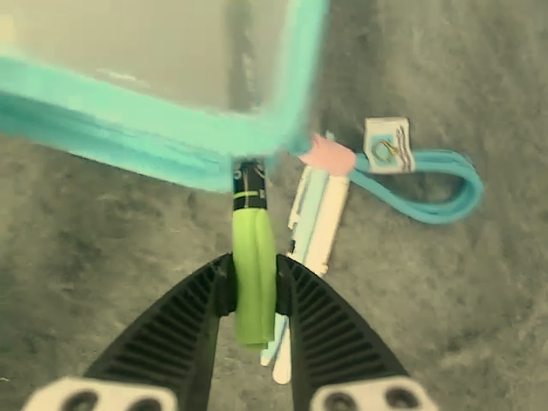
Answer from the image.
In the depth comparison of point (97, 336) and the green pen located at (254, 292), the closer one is the green pen located at (254, 292).
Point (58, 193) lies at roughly twenty-three centimetres from the camera.
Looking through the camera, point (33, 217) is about twenty-three centimetres away.
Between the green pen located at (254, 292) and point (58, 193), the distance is sixteen centimetres.
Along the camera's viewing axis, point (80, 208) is twenty-three centimetres out.
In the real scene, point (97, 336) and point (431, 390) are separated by twenty-one centimetres, point to point.
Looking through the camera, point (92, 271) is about twenty-three centimetres away.
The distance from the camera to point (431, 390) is twenty-five centimetres.
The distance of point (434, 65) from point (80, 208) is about twenty-two centimetres.
